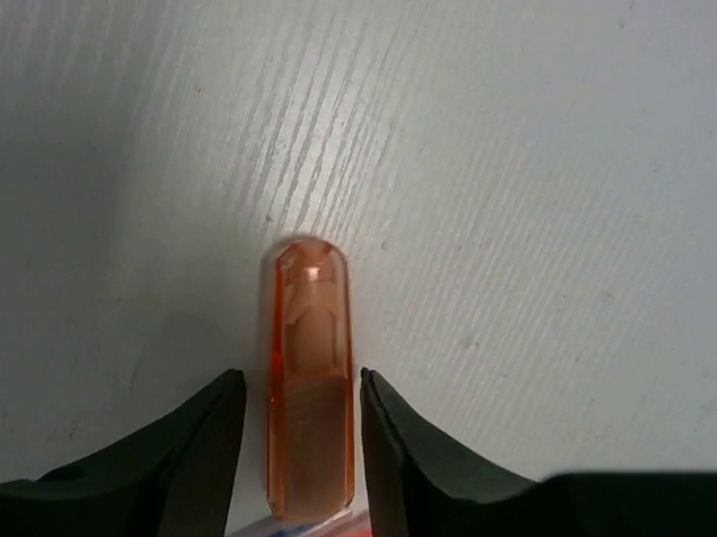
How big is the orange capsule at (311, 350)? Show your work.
Actual span ≈ 8.2 cm
Opposite edges: (311, 238), (311, 521)
Span in pixels = 521 - 238 = 283 px
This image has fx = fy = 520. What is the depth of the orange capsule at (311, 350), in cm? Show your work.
Distance = focal length × actual span / span in pixels = 520 × 8.2 / 283 = 15.1 cm
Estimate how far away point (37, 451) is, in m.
0.140
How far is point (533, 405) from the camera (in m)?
0.179
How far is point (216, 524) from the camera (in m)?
0.107
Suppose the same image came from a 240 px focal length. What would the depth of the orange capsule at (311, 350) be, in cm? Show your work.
Distance = focal length × actual span / span in pixels = 240 × 8.2 / 283 = 7.0 cm
